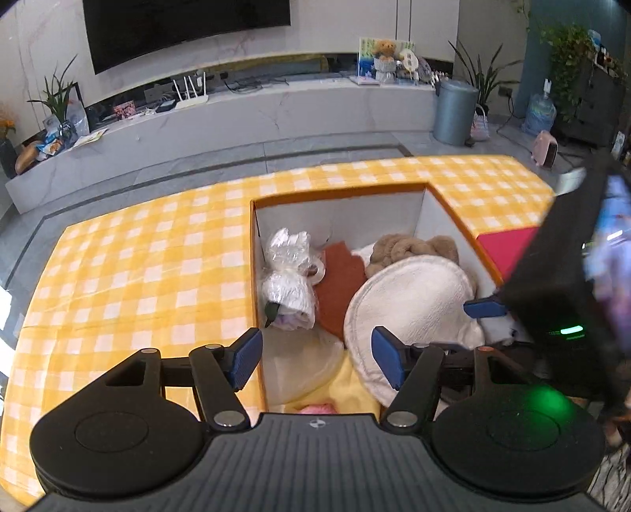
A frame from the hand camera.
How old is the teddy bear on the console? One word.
Unknown
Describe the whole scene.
A black gripper reaches over a table with a checked cloth, where an open box holds soft items and something in clear wrapping. Behind it is a living area with a long low console, a wall-mounted screen, potted plants and a grey bin.
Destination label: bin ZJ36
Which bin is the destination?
Bin ZJ36
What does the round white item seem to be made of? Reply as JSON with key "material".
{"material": "soft fabric"}
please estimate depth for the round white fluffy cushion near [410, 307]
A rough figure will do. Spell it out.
Twenty-five centimetres
